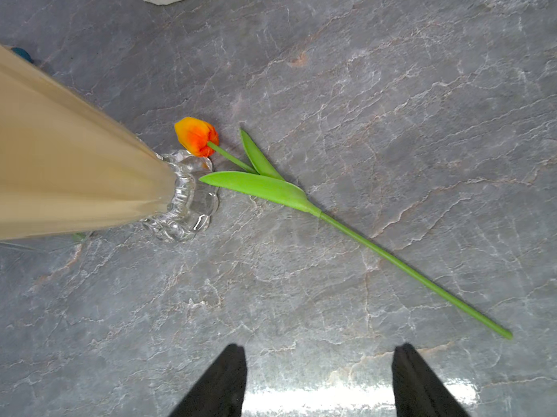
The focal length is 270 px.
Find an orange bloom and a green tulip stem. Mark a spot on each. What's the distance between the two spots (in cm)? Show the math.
Orange bloom: pixel (195, 131), depth ≈ 25.3 cm
Green tulip stem: pixel (344, 228), depth ≈ 23.1 cm
Offset across the image ≈ 16.1 cm
Depth offset = 25.3 - 23.1 = 2.2 cm
Straight-line distance = √(offset across the image² + depth offset²) = √(16.1² + 2.2²) = 16.2 cm
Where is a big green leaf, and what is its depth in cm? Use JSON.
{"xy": [275, 190], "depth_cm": 23.8}
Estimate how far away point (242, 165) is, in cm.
25.2
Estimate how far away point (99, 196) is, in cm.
16.6
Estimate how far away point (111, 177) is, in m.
0.172
